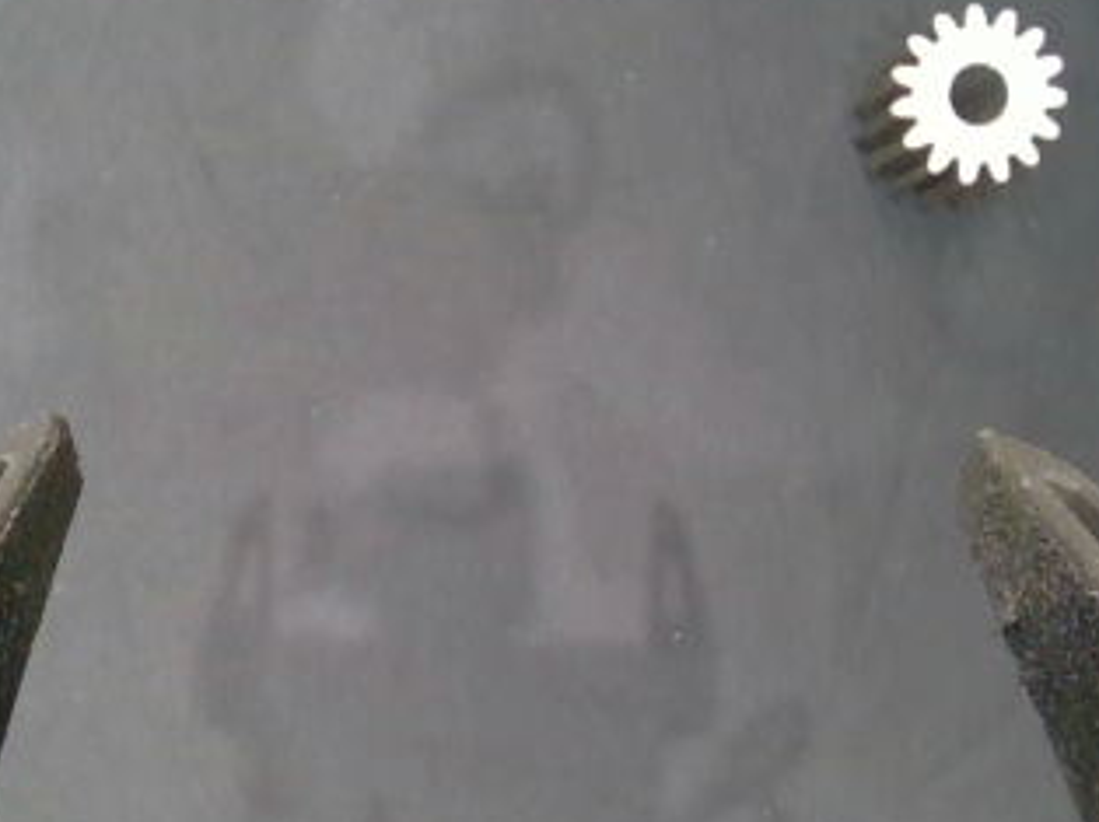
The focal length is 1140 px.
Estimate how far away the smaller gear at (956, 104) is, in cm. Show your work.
Physical span ~ 4.0 cm
Endpoints: (905, 64), (1035, 165)
Span in the image = sqrt((1035 - 905)**2 + (165 - 64)**2) = 165 px
Distance = focal length * physical span / span in the image = 1140 * 4.0 / 165 = 27.6 cm
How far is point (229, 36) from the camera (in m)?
0.29
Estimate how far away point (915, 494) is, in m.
0.30
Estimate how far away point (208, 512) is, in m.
0.30
